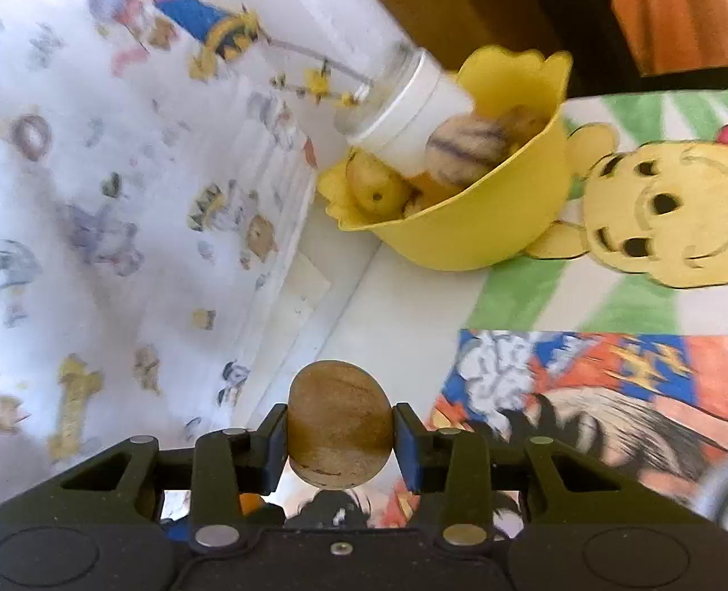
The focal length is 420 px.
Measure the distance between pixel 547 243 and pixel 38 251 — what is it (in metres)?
0.34

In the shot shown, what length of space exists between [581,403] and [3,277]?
0.34 metres

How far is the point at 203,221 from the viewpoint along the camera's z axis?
27.8 centimetres

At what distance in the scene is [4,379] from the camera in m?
0.18

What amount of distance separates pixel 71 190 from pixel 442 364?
0.28 m

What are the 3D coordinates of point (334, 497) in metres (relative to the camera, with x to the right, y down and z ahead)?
(-0.019, 0.141, 0.272)

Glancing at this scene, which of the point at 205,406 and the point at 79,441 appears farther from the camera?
the point at 205,406

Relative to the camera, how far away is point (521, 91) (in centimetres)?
30.3

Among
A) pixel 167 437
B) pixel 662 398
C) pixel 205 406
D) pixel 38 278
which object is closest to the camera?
pixel 662 398

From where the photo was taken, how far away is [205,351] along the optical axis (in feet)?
0.95

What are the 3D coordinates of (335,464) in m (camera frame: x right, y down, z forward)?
(-0.009, 0.053, 0.125)

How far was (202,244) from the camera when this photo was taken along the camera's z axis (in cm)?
28.1

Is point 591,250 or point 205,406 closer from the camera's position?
point 591,250

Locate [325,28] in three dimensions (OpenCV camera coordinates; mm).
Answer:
(-35, -270, 364)

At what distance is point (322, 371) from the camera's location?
0.14 m

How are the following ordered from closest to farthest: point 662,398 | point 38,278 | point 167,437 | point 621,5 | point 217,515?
1. point 217,515
2. point 662,398
3. point 38,278
4. point 167,437
5. point 621,5

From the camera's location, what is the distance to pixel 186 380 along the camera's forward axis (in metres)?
0.28

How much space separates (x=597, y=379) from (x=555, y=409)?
0.096 ft

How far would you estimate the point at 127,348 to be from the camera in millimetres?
243

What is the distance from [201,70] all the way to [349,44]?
0.566 ft

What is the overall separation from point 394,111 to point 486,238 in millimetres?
100

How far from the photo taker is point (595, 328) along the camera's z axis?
22.0cm
